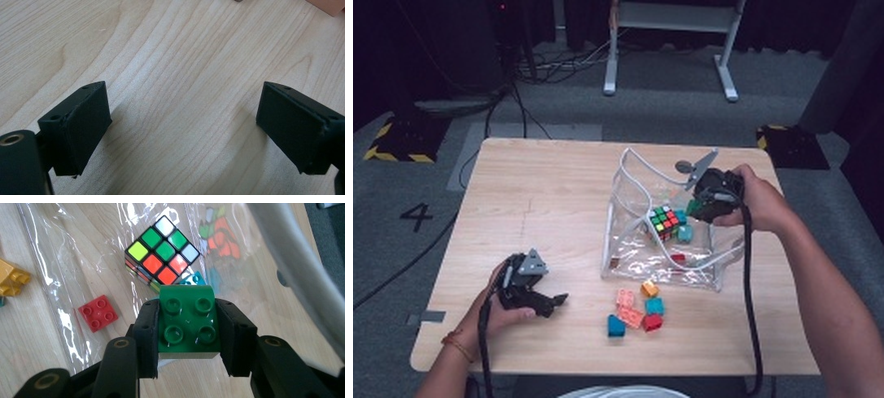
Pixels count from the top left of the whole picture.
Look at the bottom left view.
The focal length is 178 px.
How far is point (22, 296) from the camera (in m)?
0.19
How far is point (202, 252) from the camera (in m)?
0.25
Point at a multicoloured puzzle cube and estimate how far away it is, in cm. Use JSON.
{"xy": [163, 249], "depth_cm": 17.5}
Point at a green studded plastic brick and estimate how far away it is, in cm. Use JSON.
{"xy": [188, 323], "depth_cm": 9.2}
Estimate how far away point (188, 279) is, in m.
0.22
